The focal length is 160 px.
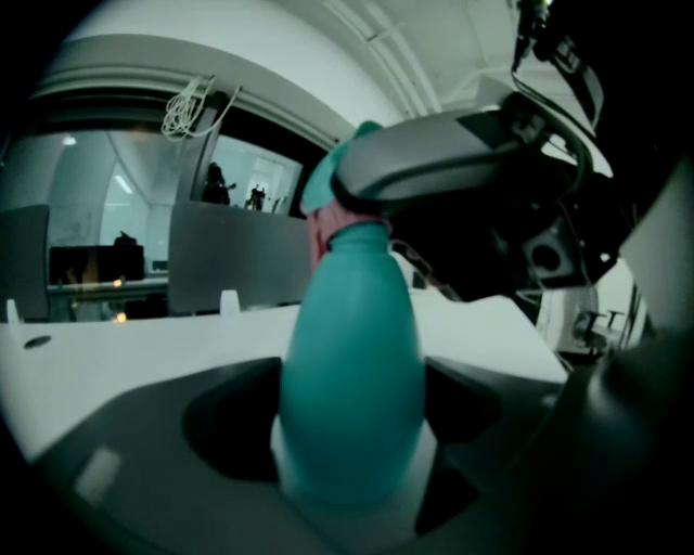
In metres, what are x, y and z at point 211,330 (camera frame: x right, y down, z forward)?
(-0.246, 0.091, 0.237)

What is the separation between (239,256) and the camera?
33.0 centimetres

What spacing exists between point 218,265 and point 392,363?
389mm

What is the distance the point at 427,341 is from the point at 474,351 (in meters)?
0.079

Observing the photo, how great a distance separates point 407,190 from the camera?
48mm

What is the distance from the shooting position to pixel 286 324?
0.306 meters

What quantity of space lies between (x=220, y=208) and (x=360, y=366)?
1.351 feet

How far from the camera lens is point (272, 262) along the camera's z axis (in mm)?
390

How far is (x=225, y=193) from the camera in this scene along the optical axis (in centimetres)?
75.8

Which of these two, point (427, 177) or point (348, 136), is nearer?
point (427, 177)

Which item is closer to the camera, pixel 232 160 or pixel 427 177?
pixel 427 177

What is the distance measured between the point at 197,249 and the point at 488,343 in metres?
0.596

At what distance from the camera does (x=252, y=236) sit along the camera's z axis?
34.7 centimetres

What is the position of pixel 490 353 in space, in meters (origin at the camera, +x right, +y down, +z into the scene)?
(0.226, 0.119, 0.199)

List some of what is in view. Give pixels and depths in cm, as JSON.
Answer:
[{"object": "teal spray bottle", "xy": [354, 378], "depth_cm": 5.5}]

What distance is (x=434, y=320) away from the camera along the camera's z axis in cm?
37.6

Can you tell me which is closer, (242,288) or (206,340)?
(206,340)

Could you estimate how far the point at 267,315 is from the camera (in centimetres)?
34.7
